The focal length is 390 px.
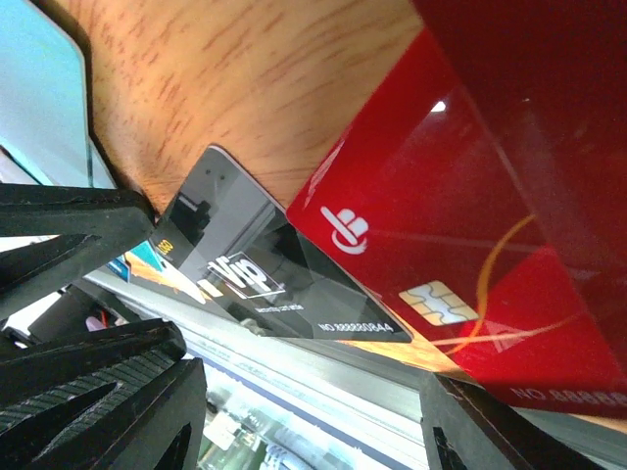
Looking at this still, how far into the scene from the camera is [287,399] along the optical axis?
0.205 meters

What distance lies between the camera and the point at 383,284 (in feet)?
0.212

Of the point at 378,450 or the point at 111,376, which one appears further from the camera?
the point at 378,450

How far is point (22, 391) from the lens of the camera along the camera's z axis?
0.068 m

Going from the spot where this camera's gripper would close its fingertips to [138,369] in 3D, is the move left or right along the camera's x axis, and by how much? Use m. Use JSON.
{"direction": "left", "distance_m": 0.038}

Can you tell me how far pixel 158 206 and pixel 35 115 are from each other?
0.036m

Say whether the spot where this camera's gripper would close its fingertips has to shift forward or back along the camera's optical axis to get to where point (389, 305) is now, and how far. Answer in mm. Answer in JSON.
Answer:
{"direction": "back", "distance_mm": 26}

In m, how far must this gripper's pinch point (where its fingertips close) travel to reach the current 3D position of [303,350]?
0.058

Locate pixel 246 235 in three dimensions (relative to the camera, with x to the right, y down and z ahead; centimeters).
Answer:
(-1.4, 0.1, 8.3)

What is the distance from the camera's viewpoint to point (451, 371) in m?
0.075

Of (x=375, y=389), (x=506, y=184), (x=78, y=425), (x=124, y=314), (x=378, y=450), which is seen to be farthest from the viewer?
(x=124, y=314)

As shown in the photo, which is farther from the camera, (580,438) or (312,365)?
(312,365)

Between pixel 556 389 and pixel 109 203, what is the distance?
0.104m

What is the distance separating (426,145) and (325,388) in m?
0.127

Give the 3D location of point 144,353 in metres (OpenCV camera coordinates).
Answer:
(-0.035, 0.025, 0.080)

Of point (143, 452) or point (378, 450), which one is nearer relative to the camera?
point (143, 452)

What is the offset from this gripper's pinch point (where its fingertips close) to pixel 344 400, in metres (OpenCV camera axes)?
(0.012, 0.029, 0.048)

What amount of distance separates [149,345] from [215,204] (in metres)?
0.033

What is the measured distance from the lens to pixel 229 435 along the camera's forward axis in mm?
752

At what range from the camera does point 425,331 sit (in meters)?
0.068

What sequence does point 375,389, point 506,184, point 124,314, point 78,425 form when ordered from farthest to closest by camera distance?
point 124,314
point 375,389
point 78,425
point 506,184

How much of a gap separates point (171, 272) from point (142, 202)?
0.170 feet

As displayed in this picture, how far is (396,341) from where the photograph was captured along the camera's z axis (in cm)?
7.9

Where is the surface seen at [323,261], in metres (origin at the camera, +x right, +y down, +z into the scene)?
(0.002, 0.005, 0.071)

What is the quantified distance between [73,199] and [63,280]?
3.3 centimetres

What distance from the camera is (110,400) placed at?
86 mm

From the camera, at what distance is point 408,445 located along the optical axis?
13.3 cm
